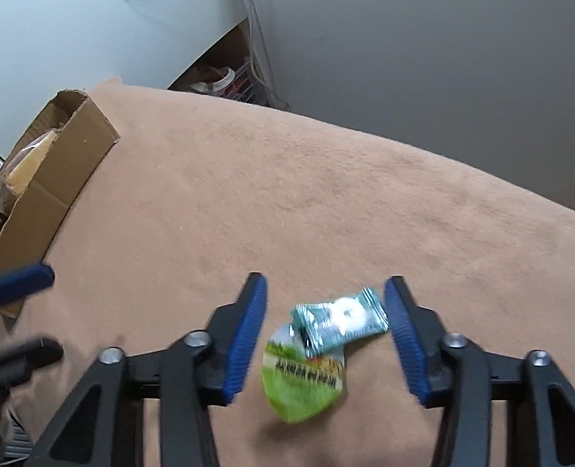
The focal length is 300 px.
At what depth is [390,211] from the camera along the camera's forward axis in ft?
0.546

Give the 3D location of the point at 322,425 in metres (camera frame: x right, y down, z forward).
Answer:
(0.015, 0.098, 0.130)

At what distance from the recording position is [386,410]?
124 mm

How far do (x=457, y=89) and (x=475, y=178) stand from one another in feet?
1.598

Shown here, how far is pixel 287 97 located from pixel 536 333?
0.874m

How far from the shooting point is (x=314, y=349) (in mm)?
128

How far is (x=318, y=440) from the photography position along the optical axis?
0.126 m

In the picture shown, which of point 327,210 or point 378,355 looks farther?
point 327,210

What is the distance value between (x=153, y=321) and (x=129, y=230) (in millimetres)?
81

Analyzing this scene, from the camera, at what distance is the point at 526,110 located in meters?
0.424

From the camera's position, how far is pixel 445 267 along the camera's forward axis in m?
0.144

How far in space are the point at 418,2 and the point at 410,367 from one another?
569 millimetres

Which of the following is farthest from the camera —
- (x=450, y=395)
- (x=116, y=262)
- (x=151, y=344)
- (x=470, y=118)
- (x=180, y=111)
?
(x=470, y=118)

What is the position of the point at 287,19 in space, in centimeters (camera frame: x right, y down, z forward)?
(-1.4, -49.1, 56.8)

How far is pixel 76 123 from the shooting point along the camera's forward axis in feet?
0.753

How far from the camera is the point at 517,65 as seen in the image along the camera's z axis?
0.360m

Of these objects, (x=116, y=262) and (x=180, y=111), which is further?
(x=180, y=111)

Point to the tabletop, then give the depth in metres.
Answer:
[368,200], 0.173 metres
